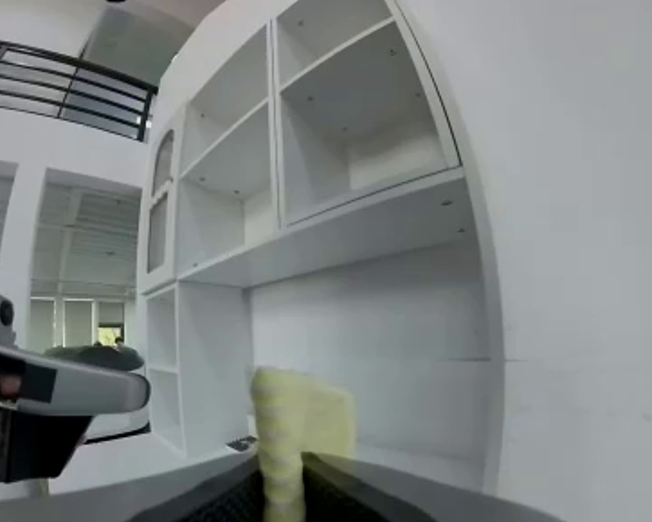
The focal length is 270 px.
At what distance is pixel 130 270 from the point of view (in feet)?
12.570

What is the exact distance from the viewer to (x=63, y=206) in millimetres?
1962

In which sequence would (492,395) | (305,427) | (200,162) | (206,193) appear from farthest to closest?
(206,193)
(200,162)
(492,395)
(305,427)

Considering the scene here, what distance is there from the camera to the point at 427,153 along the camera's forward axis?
59.3 cm

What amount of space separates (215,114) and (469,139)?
2.975 feet

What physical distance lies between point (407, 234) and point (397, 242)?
37 mm

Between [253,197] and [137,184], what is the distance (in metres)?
1.665

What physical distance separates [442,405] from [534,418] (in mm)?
176

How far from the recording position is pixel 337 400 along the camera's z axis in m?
0.108

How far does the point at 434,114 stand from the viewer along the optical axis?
0.338m

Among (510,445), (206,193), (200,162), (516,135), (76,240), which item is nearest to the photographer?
(510,445)

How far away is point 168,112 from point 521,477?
8.660 ft

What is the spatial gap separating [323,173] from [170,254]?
0.472m

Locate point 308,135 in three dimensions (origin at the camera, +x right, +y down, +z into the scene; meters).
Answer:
(-0.032, -0.272, 0.584)

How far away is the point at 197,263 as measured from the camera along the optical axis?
73.9 centimetres

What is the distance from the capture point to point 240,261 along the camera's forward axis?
578 mm

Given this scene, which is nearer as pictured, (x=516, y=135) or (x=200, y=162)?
(x=516, y=135)

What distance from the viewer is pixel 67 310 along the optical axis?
4344 millimetres

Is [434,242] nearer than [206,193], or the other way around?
[434,242]

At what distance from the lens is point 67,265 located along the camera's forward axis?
315.9cm

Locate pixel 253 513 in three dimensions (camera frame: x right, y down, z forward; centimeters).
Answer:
(-2.3, 8.6, 6.5)

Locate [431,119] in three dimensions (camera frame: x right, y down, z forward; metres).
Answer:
(0.240, -0.326, 0.600)

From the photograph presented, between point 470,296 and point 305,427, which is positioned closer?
point 305,427
